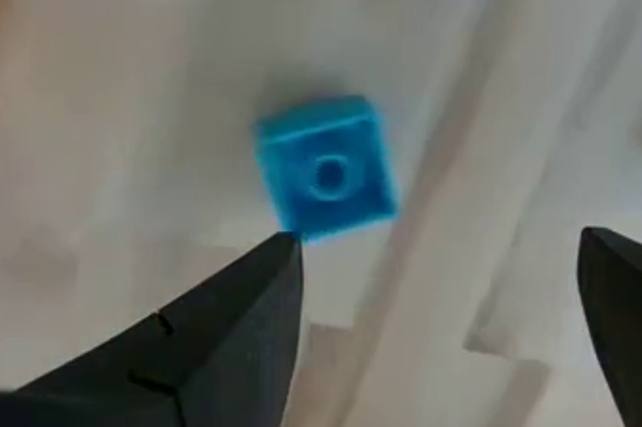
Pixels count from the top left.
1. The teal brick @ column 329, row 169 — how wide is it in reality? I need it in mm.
Best guess: 33 mm.
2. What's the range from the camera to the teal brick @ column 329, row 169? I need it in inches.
That's 6.6 in.
